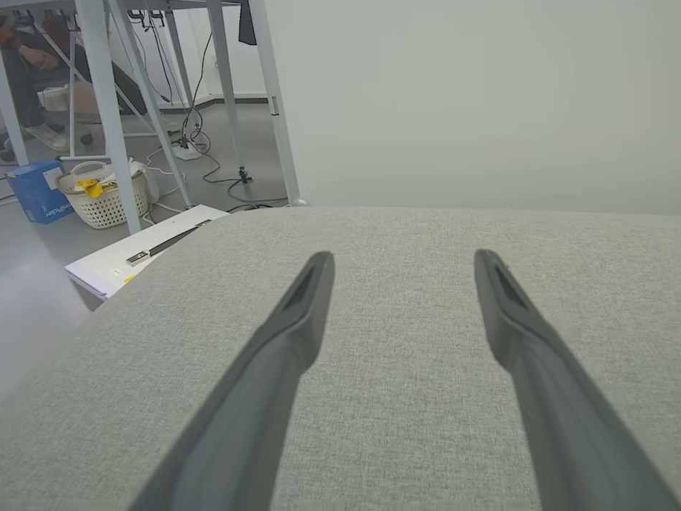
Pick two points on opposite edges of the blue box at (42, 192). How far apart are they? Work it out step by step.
Actual span ≈ 21.1 cm
Edges: (30, 164), (54, 220)
Apparent span = √((54 - 30)² + (220 - 164)²) = 61 px
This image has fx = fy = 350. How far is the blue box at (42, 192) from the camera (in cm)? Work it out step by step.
Distance = focal length × actual span / apparent span = 350 × 21.1 / 61 = 121.1 cm
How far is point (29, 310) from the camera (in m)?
0.927
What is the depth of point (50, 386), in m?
0.239
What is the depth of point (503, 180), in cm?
56.4
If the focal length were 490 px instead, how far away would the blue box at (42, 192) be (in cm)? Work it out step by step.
Distance = focal length × actual span / apparent span = 490 × 21.1 / 61 = 169.5 cm
